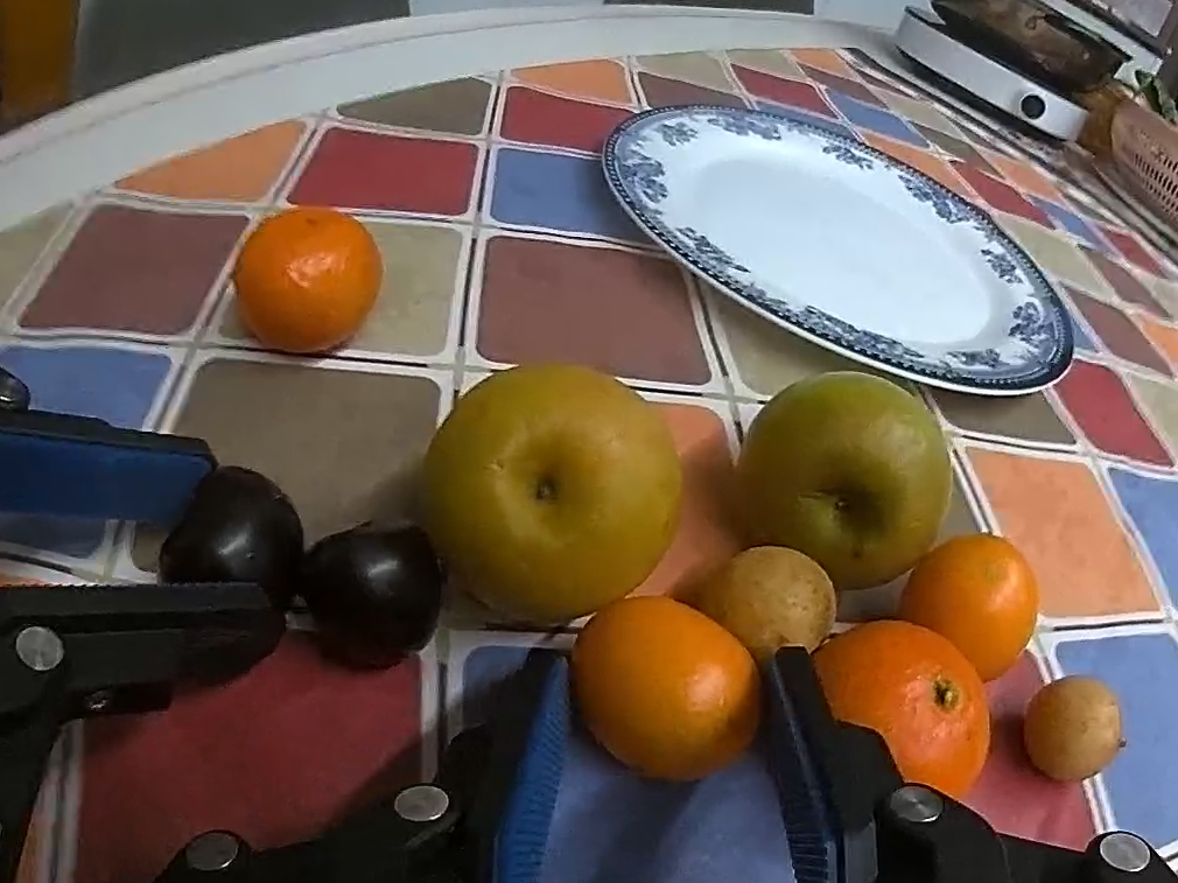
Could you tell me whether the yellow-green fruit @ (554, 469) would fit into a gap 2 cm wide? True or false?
false
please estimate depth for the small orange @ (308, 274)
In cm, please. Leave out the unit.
15.2
